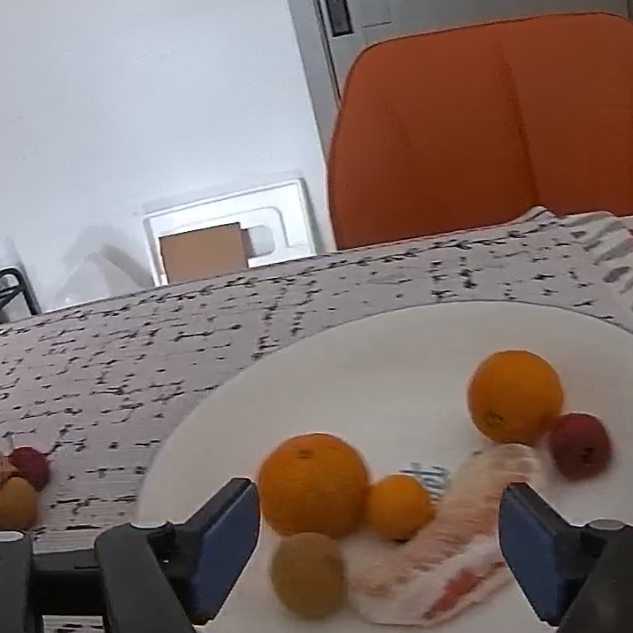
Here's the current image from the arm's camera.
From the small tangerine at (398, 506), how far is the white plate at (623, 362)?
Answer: The small tangerine and the white plate are 10.6 cm apart.
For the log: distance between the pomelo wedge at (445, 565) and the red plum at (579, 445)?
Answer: The estimated distance from the red plum to the pomelo wedge is 6.8 cm.
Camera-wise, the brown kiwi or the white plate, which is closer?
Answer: Between the brown kiwi and the white plate, the lens is nearest to the brown kiwi.
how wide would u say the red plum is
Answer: To grasp the red plum, the gripper must open about 2.3 cm.
